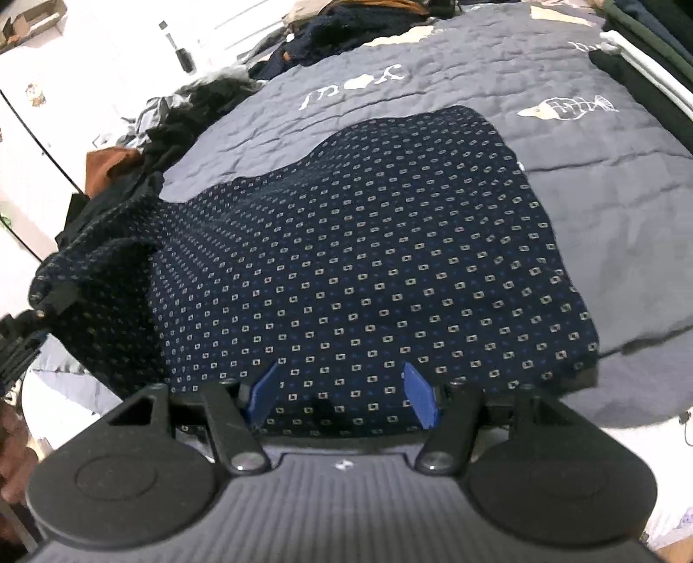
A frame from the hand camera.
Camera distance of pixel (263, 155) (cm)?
The depth is 45.2cm.
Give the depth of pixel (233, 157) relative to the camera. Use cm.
It's roughly 49.4cm from the lens.
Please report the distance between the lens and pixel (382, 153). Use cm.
About 26.5cm.
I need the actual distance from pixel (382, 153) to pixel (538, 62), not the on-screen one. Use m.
I'd say 0.390m.
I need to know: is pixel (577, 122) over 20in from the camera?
no
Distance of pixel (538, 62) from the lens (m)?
It's roughly 0.353m from the lens.
